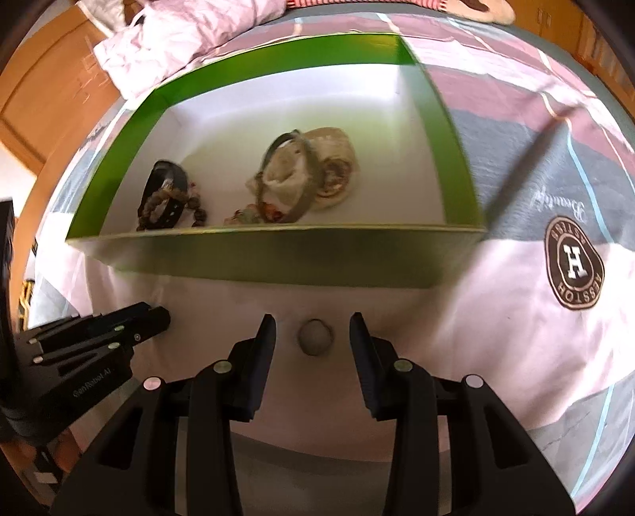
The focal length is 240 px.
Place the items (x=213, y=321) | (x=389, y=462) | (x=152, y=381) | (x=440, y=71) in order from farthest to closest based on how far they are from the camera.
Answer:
1. (x=440, y=71)
2. (x=213, y=321)
3. (x=389, y=462)
4. (x=152, y=381)

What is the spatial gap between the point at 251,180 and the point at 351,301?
0.397 ft

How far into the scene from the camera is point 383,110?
0.195 meters

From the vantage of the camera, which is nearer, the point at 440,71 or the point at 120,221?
the point at 120,221

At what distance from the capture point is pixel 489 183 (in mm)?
149

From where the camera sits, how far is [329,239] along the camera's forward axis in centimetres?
8.5

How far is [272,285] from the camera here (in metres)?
0.153

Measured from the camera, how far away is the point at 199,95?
0.705ft

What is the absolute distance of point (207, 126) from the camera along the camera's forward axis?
9.55 inches

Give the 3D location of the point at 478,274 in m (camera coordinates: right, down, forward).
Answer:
(0.101, 0.010, 0.126)

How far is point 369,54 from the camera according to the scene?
165 mm

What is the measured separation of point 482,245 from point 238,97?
10.72 inches

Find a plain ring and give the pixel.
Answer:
[315,336]

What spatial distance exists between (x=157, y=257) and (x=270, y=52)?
0.682 feet

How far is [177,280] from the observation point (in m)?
0.170

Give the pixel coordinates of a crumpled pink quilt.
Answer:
[179,35]

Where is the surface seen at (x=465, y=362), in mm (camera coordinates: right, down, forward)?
(88, 60, 112)

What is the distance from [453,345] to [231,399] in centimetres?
11.9
